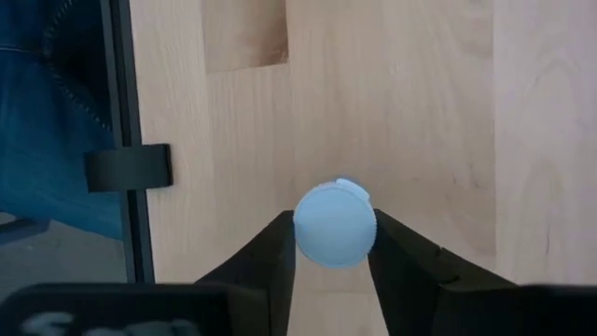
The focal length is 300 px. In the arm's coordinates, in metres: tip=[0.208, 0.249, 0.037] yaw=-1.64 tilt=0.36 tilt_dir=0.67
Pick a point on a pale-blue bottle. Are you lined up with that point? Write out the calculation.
Pale-blue bottle: at (335, 227)
Where the gripper would land: (329, 220)
Offset right in the picture ~ 0.005 m
Offset up in the picture ~ 0.002 m
Picture right, in the arm's axes = (cos(yaw), sin(yaw)) = (cos(-1.64), sin(-1.64)) = (-0.069, -0.998)
Picture up, in the arm's axes = (-sin(yaw), cos(yaw)) = (0.998, -0.069)
Move = offset right * picture right + offset up * picture up = 0.005 * (-0.069, -0.998) + 0.002 * (0.998, -0.069) = (0.002, -0.005) m
Goal = tip + move = (0.208, 0.249) + (0.002, -0.005) = (0.210, 0.244) m
Distance to move = sqrt(0.002**2 + (-0.005)**2) = 0.005 m
Lined up (within 0.02 m)? 0.005 < 0.02, so yes
